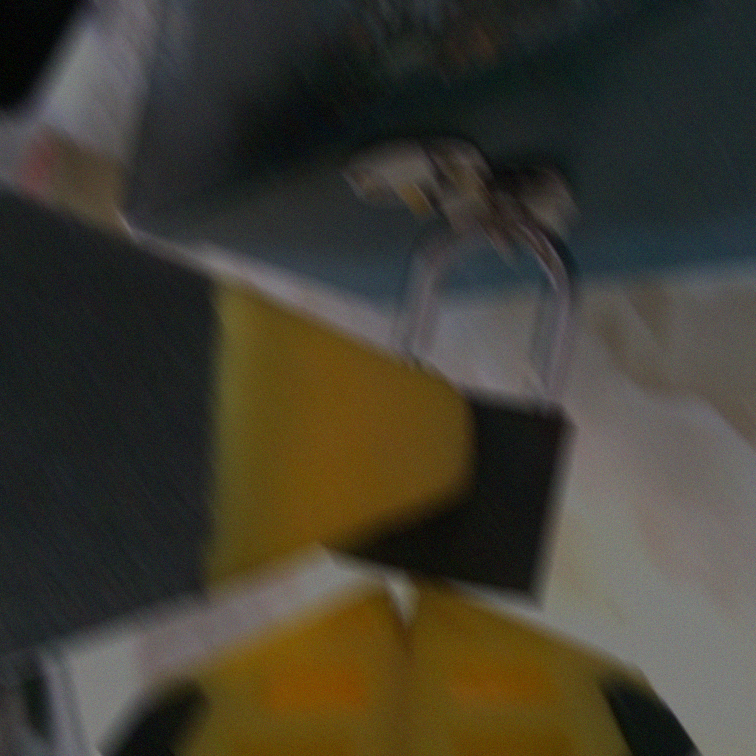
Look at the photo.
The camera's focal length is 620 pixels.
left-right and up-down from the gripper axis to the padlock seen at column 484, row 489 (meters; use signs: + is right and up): (+0.012, +0.018)
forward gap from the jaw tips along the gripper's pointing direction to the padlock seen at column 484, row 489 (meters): 0.007
